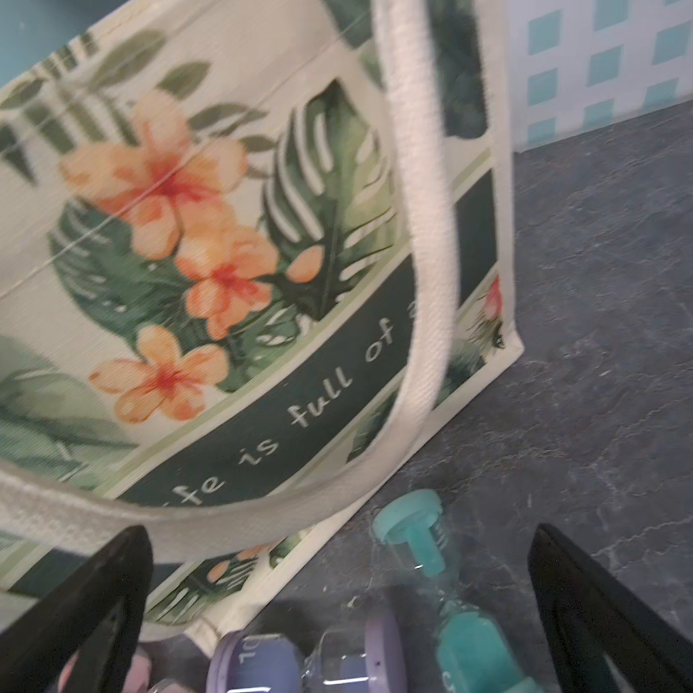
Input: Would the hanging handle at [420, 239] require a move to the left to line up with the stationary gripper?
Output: Yes.
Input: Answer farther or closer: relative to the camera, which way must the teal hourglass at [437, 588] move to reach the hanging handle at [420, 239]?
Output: Closer.
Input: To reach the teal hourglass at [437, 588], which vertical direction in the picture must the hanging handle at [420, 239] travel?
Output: Down.
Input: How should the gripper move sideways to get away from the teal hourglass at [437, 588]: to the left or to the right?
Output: Left.
